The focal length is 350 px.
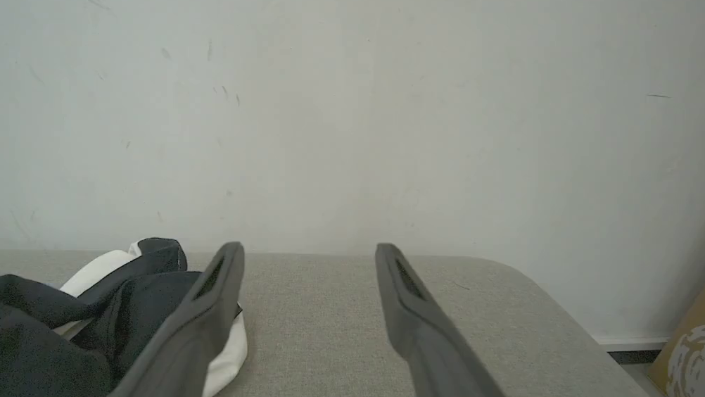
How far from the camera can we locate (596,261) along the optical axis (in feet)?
2.258

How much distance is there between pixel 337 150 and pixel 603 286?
1.926 ft

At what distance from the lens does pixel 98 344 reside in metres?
0.220

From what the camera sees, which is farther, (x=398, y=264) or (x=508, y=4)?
(x=508, y=4)

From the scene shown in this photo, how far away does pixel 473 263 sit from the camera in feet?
1.664

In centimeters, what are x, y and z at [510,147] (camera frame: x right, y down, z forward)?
(24.3, -7.9, 57.5)

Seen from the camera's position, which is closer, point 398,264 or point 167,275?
point 398,264

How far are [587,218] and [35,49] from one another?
91.3 cm

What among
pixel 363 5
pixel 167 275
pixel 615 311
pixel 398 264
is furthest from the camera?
pixel 615 311

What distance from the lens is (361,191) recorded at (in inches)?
22.76

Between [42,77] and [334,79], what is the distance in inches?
16.79

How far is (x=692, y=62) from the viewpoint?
1.794ft

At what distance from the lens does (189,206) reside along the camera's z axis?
556 mm

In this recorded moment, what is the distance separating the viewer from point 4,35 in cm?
42.2

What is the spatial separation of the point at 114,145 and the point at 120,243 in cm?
18.0

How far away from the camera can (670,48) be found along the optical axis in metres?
0.534

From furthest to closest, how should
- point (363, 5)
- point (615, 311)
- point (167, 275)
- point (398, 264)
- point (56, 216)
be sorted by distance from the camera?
point (615, 311) → point (56, 216) → point (363, 5) → point (167, 275) → point (398, 264)

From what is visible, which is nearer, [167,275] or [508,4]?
[167,275]

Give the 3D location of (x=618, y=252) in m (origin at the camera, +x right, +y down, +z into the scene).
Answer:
(0.485, 0.099, 0.685)

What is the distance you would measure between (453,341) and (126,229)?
0.638 metres

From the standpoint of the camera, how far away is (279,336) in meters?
0.315

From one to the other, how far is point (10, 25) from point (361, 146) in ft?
1.736

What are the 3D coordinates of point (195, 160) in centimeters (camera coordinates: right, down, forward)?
(-25.0, -6.0, 52.6)
